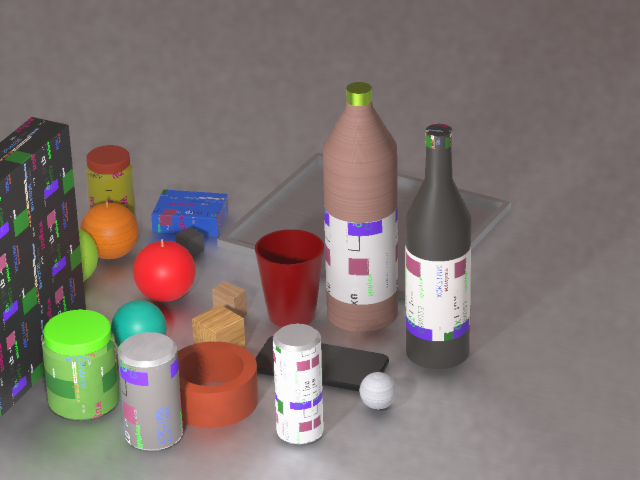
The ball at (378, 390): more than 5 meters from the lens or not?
No
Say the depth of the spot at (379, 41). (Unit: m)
3.32
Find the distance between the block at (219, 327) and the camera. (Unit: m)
2.57
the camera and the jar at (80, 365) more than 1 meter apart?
Yes
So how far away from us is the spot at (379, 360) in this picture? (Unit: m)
2.57
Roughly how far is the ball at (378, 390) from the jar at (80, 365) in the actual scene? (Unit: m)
0.34
